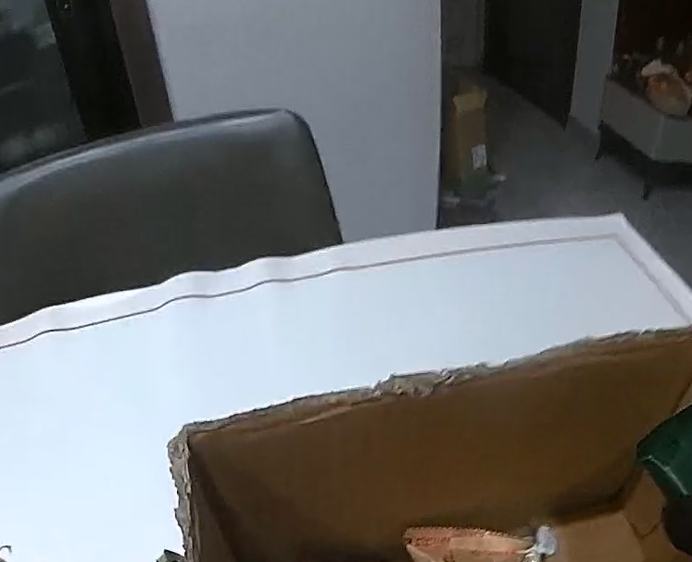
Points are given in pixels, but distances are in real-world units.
What's the length of the vector from point <641, 490> to point <219, 512>? Write numbers in words.

twenty-three centimetres

Which is the closer of the two, point <641, 490> or point <559, 356>?

point <559, 356>

So how far away from us is point <452, 451> in this picture? Write numbers in words.

twenty-two centimetres

What's the camera's distance to point <219, 512>? Write numbers in words.

twenty centimetres

how far away is point <117, 61> from the camera in this shot
Write numbers in words.

one hundred eleven centimetres

